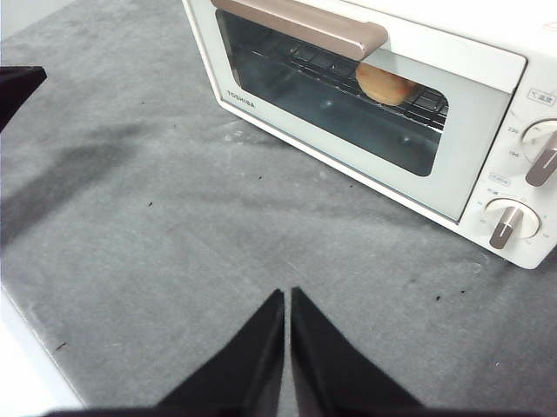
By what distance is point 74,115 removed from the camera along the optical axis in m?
0.53

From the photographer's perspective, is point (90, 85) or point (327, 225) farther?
point (90, 85)

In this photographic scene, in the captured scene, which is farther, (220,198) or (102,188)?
(102,188)

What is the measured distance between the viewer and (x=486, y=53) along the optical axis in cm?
21.3

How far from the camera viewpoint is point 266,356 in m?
0.08

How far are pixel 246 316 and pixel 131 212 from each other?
0.596 feet

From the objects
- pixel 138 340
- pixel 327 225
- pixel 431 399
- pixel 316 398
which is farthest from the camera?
pixel 327 225

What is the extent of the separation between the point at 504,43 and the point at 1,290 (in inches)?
18.51

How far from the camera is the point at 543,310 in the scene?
0.32 m

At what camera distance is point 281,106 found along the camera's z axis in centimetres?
42.3

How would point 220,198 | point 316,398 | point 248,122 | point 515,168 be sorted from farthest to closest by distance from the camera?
point 248,122, point 220,198, point 515,168, point 316,398

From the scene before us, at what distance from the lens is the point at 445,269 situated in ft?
1.15

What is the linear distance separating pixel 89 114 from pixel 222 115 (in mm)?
186

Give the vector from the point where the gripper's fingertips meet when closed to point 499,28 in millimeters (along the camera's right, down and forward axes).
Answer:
(112, -124, 85)

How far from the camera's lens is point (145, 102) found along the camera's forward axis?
53.3 centimetres

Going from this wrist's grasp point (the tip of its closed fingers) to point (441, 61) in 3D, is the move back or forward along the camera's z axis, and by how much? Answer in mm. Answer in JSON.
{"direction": "forward", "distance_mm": 112}

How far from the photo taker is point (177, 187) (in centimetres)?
44.3

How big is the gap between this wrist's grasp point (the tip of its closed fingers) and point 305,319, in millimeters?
25

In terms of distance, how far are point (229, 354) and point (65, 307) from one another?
0.36 m

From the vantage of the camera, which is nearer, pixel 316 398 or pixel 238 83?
pixel 316 398

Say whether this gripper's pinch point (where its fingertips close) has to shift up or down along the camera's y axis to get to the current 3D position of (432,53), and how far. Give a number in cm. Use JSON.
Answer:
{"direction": "up", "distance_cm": 12.2}

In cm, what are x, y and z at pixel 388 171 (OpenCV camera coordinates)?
(9.3, -3.2, 35.4)

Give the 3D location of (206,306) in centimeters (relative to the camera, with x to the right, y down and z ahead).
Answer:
(-7.2, 9.0, 35.8)

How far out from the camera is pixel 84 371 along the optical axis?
33.7 cm

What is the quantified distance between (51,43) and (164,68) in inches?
9.13

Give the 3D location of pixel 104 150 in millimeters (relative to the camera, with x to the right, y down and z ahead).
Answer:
(-224, -70, 489)

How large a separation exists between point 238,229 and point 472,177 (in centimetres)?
22.2
